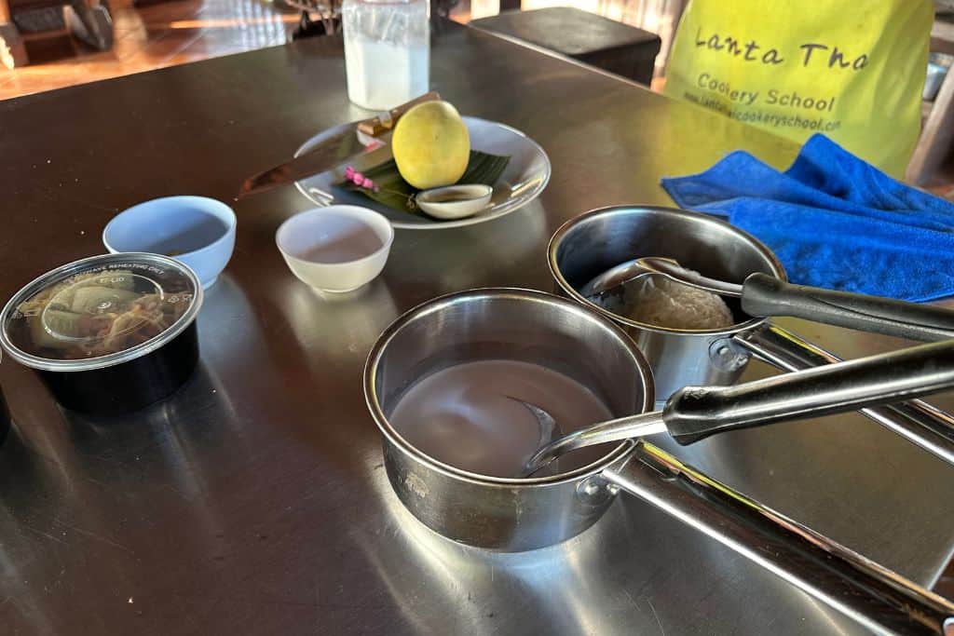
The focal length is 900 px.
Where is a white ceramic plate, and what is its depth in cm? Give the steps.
Position in the image: (483, 141)
Opposite edges: (303, 194), (549, 167)
Apparent span = sqrt((549 - 303)**2 + (194 - 167)**2) = 247 px
Actual span ~ 20.7 cm
Depth = focal length * actual span / apparent span = 900 * 20.7 / 247 = 75.4 cm
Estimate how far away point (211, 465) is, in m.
0.526
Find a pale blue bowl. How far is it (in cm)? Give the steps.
Position in the image: (177, 233)
Opposite edges: (107, 224), (235, 240)
Apparent span = sqrt((235 - 107)**2 + (240 - 224)**2) = 129 px
Actual span ~ 9.2 cm
Depth = focal length * actual span / apparent span = 900 * 9.2 / 129 = 64.2 cm
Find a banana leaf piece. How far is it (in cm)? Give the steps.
Position in the image: (407, 192)
Opposite edges: (339, 186), (505, 167)
Apparent span = sqrt((505 - 339)**2 + (186 - 167)**2) = 167 px
Actual span ~ 13.5 cm
Depth = focal length * actual span / apparent span = 900 * 13.5 / 167 = 72.8 cm
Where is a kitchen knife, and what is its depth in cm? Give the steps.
Position in the image: (333, 151)
Opposite edges: (239, 196), (440, 97)
Apparent span = sqrt((440 - 239)**2 + (196 - 97)**2) = 224 px
Actual span ~ 18.6 cm
Depth = focal length * actual span / apparent span = 900 * 18.6 / 224 = 74.7 cm
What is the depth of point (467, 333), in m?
0.549
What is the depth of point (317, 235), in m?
0.654
